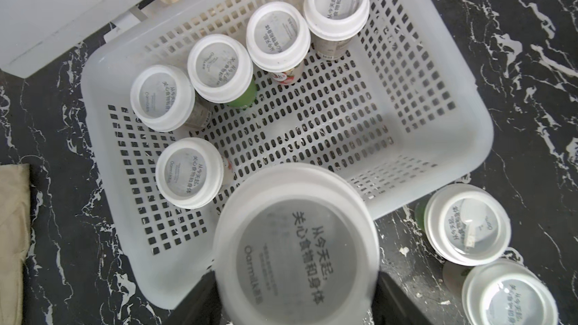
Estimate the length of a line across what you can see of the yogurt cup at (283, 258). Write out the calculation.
True size ≈ 6.5 cm
Edge pixels: (213, 258), (379, 258)
Size in pixels = 379 − 213 = 166 px
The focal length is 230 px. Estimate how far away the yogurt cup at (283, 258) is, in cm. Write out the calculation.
Depth = focal length × true size ÷ size in pixels = 230 × 6.5 ÷ 166 = 9.0 cm
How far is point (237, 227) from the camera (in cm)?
8.9
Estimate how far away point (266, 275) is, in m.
0.089
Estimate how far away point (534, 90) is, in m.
0.292
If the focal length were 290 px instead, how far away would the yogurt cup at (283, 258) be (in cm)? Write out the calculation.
Depth = focal length × true size ÷ size in pixels = 290 × 6.5 ÷ 166 = 11.4 cm
